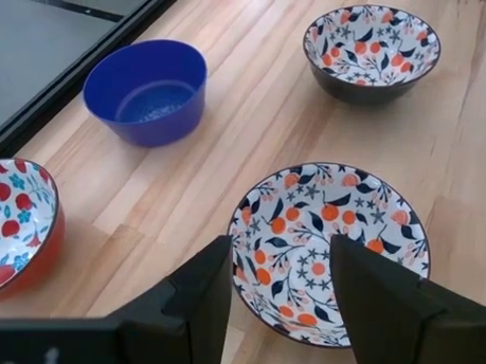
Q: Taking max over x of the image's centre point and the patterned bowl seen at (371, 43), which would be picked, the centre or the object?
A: The object.
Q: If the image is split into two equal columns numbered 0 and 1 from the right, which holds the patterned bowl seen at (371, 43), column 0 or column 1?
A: Column 0.
